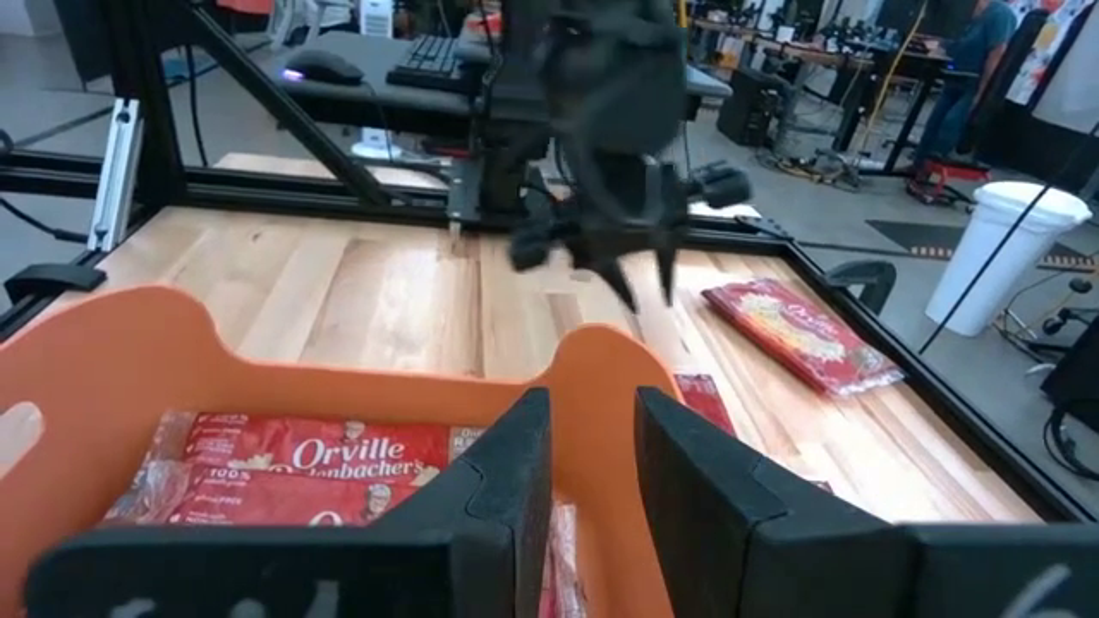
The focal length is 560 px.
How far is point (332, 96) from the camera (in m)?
0.85
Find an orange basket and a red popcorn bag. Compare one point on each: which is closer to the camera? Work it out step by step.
Orange basket: at (124, 359), depth ≈ 26.4 cm
Red popcorn bag: at (811, 342), depth ≈ 52.0 cm
Comparison: 26.4 < 52.0
Closer to the camera: orange basket
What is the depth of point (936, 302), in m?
2.52
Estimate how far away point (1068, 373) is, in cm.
202.3
